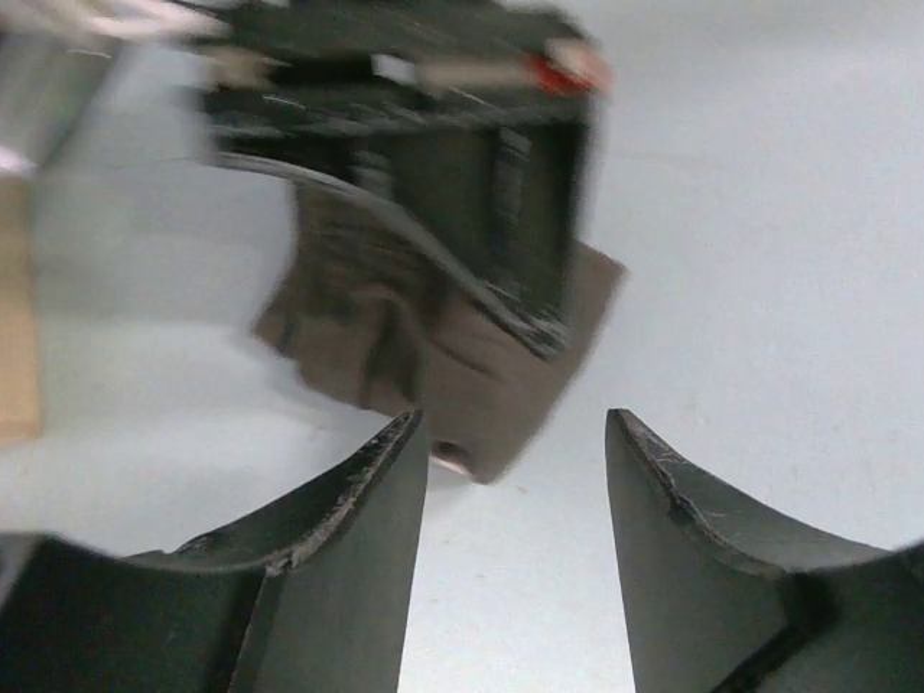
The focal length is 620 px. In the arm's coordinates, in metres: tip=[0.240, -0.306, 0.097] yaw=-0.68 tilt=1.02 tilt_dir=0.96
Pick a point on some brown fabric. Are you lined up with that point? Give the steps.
Brown fabric: at (389, 338)
Where the gripper would land if lowered straight down: (547, 432)
Gap right in the picture ≈ -0.056 m
Gap up in the picture ≈ 0.034 m
Picture right, in the arm's axes = (cos(yaw), sin(yaw)) = (cos(-0.68), sin(-0.68)) = (0.778, -0.629)
Picture up, in the arm's axes = (-sin(yaw), cos(yaw)) = (0.629, 0.778)
Move = gap right * picture right + gap up * picture up = -0.056 * (0.778, -0.629) + 0.034 * (0.629, 0.778) = (-0.022, 0.062) m
Target = tip + move = (0.240, -0.306) + (-0.022, 0.062) = (0.218, -0.244) m
Length of the move = sqrt((-0.022)^2 + 0.062^2) = 0.066 m
Lined up (within 0.02 m)? 0.066 >= 0.02, so no
